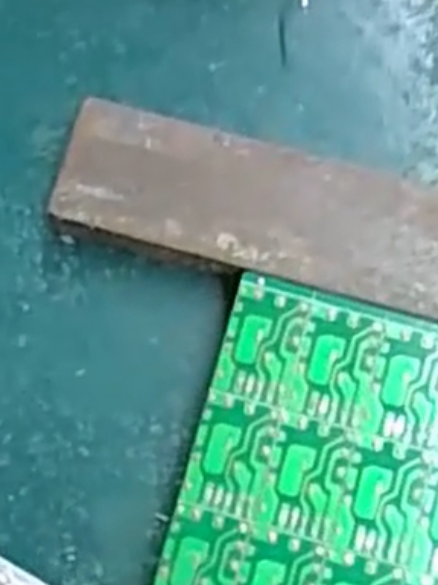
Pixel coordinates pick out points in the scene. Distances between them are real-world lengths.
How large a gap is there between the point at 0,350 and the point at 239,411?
0.067 m

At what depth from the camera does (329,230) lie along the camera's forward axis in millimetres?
259

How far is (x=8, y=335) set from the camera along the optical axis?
26.6 cm

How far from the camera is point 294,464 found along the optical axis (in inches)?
9.63

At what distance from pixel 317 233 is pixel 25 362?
3.31 inches

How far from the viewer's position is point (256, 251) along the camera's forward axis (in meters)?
0.257

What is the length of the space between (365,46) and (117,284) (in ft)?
0.322

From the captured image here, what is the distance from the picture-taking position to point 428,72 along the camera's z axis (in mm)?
285

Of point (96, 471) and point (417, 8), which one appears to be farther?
point (417, 8)

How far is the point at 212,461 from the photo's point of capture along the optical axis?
24.4 centimetres

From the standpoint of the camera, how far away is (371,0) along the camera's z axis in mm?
291

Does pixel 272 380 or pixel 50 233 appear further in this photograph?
pixel 50 233

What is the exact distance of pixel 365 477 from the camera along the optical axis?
0.799 ft

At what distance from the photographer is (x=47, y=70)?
28.8 centimetres

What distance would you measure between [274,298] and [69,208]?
58 mm

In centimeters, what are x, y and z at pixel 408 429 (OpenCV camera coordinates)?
(4.6, 3.4, 24.6)

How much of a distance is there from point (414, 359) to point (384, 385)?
10 millimetres

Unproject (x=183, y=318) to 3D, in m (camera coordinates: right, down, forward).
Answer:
(-0.010, 0.007, 0.268)

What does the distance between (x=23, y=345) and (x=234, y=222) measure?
0.215 feet

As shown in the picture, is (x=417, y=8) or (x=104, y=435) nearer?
(x=104, y=435)

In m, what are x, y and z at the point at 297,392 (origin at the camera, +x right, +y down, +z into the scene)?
(0.019, 0.025, 0.249)
